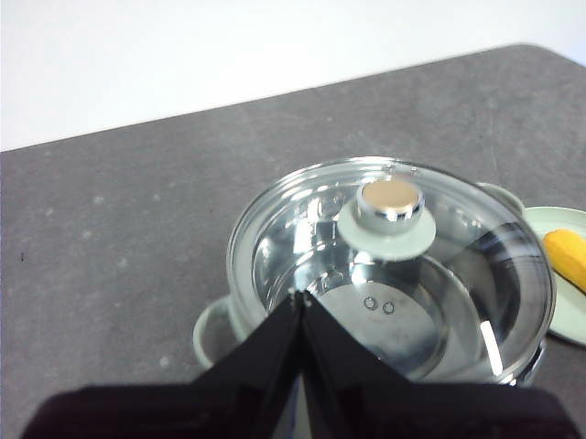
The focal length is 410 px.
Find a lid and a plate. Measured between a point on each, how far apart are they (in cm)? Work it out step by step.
Lid: pixel (428, 269), depth ≈ 41.1 cm
Plate: pixel (569, 324), depth ≈ 42.0 cm
Offset in the image plane ≈ 15.4 cm
Depth offset = 42.0 - 41.1 = 0.9 cm
Total distance = √(offset in the image plane² + depth offset²) = √(15.4² + 0.9²) = 15.4 cm
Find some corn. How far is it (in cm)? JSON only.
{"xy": [564, 244], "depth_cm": 46.1}
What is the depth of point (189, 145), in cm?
69.3
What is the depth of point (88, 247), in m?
0.528
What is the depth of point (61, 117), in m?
0.698
